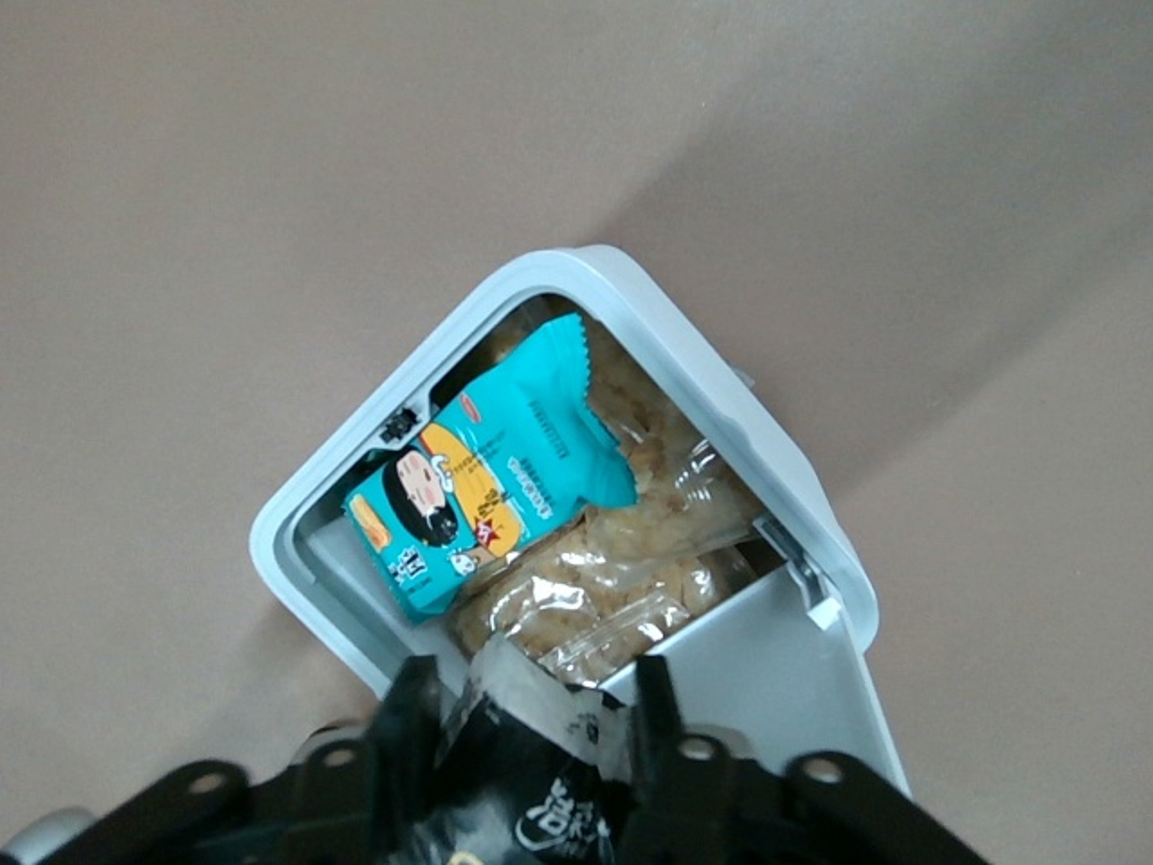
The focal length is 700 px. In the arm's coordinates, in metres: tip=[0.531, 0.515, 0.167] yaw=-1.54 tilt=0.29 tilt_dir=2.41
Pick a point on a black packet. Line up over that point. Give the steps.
Black packet: pixel (541, 784)
Going straight down, the gripper lands at: (535, 689)
Error right in the image ~ 0.010 m
Error up in the image ~ 0.008 m, ignoring height (the point only appears below the landing spot because of the viewpoint)
Image right, in the arm's axes = (cos(yaw), sin(yaw)) = (cos(-1.54), sin(-1.54)) = (0.031, -1.000)
Image up, in the arm's axes = (-sin(yaw), cos(yaw)) = (1.000, 0.031)
Move = error right * image right + error up * image up = 0.010 * (0.031, -1.000) + 0.008 * (1.000, 0.031) = (0.008, -0.010) m
Goal = tip + move = (0.531, 0.515) + (0.008, -0.010) = (0.539, 0.505) m
Length of the move = sqrt(0.008**2 + (-0.010)**2) = 0.013 m
Lined up before the move (within 0.02 m)? 0.013 < 0.02, so yes
